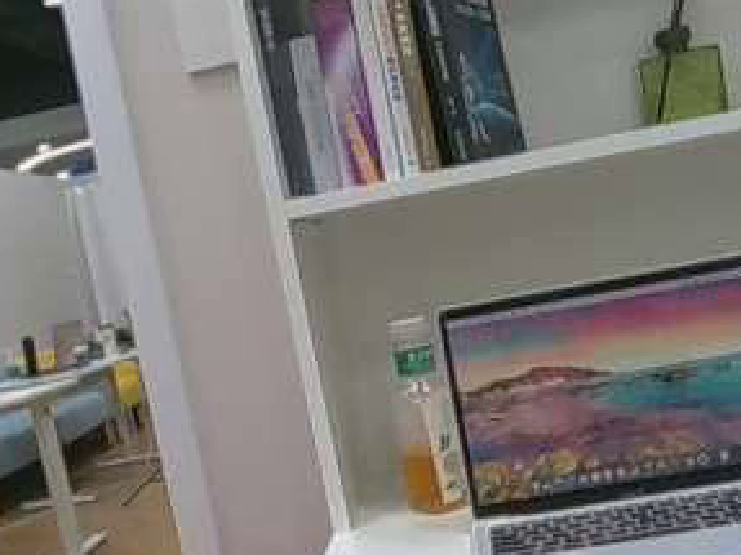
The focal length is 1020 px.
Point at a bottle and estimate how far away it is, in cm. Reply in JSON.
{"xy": [429, 445], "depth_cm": 102.0}
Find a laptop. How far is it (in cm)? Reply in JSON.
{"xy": [618, 401], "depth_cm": 91.3}
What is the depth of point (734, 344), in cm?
89.6
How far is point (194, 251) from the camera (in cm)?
125.0
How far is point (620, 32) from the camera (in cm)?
115.8
